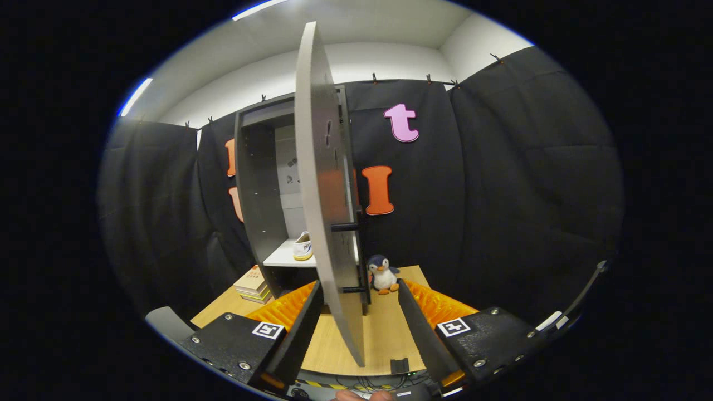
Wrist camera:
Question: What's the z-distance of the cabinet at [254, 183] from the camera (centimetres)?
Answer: 57.2

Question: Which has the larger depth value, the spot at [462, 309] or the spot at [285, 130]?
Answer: spot at [285, 130]

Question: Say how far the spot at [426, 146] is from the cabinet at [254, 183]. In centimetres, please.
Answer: 85.3

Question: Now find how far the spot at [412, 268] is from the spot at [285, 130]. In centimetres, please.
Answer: 104.0

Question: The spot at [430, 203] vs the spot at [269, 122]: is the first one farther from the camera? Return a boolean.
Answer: true

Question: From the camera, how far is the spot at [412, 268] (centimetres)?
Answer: 93.6

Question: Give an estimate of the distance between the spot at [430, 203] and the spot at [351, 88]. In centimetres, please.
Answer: 87.6

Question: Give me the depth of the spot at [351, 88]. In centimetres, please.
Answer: 83.2

